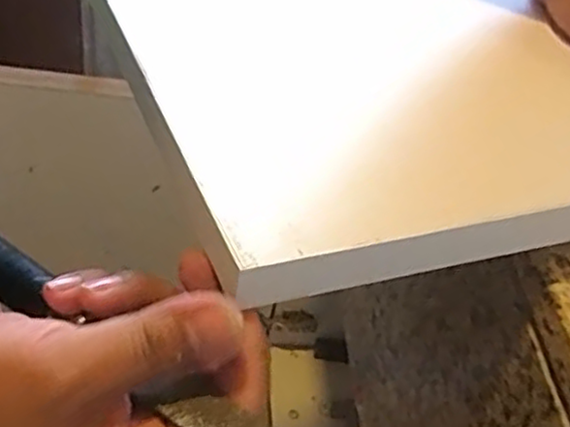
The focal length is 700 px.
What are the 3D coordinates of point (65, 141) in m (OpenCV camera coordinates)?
(-0.286, -0.090, 0.912)

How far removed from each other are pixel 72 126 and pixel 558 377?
77.0cm

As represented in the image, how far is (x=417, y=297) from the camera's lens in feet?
1.389

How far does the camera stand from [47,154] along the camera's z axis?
900 mm

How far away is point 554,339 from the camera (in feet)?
0.910

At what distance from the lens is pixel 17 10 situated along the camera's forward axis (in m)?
1.593

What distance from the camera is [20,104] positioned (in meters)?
0.891

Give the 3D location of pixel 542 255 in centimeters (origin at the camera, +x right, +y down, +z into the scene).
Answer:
(10.2, 1.9, 29.8)

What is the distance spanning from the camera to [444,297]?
1.262 feet

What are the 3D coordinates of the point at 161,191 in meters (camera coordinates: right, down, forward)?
(-0.169, -0.027, 0.951)

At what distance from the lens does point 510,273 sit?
317 millimetres

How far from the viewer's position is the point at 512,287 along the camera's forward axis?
1.031ft

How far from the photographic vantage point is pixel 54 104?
911mm
